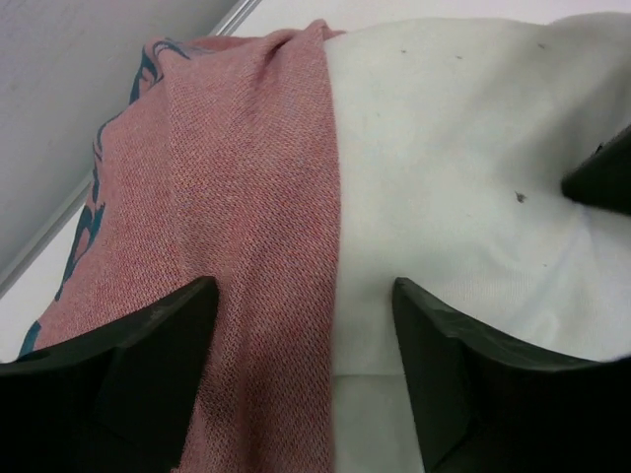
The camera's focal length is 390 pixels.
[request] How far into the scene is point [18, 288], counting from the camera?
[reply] 46.3 centimeters
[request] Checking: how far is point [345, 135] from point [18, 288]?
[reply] 49.1 centimeters
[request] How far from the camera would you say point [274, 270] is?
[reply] 14.1 centimeters
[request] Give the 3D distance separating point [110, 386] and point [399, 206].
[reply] 11.7 centimeters
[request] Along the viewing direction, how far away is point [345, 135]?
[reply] 16.5 centimeters
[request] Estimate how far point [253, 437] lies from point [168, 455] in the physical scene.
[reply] 3.9 centimeters
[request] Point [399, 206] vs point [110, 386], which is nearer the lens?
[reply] Point [110, 386]
